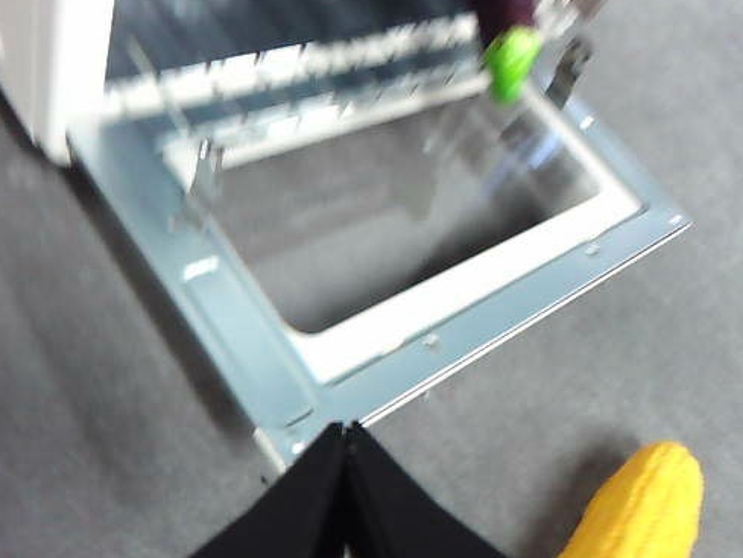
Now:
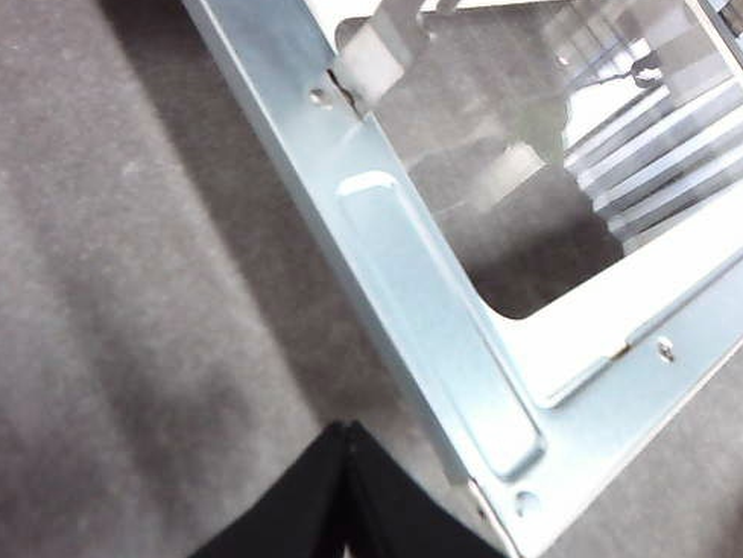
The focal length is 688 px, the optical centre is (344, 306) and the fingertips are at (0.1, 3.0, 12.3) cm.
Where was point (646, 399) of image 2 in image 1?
[409, 376]
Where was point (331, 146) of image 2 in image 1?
[181, 252]
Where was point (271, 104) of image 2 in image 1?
[142, 235]
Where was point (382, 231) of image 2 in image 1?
[211, 295]
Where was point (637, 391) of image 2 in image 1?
[402, 371]
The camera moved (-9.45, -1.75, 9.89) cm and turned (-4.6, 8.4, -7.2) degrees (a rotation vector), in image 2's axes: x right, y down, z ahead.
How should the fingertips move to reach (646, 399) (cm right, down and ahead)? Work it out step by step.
Same point in image 1: (409, 376)
Lens distortion: small
With the camera's turn undone = (409, 376) rotated by (4.6, -8.4, 7.2) degrees = (302, 322)
Shift in x = 302 - 646 = -344 px
Pixels from centre = 302 - 344 = -42 px
Depth = (focal length × move right - pixels from centre × move ahead) / shift = (688 × (-9.45) - (-42) × 9.89) / (-344) = (-6501.6 - (-415.38)) / (-344) = -6086.22 / (-344) = 17.7 cm
Right of the camera = (x - centre x) × depth / focal length = (646 - 344) × 17.7 / 688 = 7.8 cm
Down from the camera = (y - centre y) × depth / focal length = (399 - 306) × 17.7 / 688 = 2.4 cm
Offset = (right, down, depth) - fingertips = (7.8, 2.4, 17.7) - (0.1, 3.0, 12.3) = (7.7, -0.6, 5.4) cm
Would the fingertips close on that exact spot? no
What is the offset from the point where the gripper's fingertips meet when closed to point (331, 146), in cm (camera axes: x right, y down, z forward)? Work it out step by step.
Same point in image 1: (181, 252)
Lens distortion: small
With the camera's turn undone = (181, 252) rotated by (4.6, -8.4, 7.2) degrees = (80, 164)
Shift in x = 80 - 331 = -251 px
Pixels from centre = 80 - 344 = -264 px
Depth = (focal length × move right - pixels from centre × move ahead) / shift = (688 × (-9.45) - (-264) × 9.89) / (-251) = (-6501.6 - (-2610.96)) / (-251) = -3890.64 / (-251) = 15.5 cm
Right of the camera = (x - centre x) × depth / focal length = (331 - 344) × 15.5 / 688 = -0.3 cm
Down from the camera = (y - centre y) × depth / focal length = (146 - 306) × 15.5 / 688 = -3.6 cm
Offset = (right, down, depth) - fingertips = (-0.3, -3.6, 15.5) - (0.1, 3.0, 12.3) = (-0.4, -6.6, 3.2) cm
Would the fingertips close on that exact spot? no
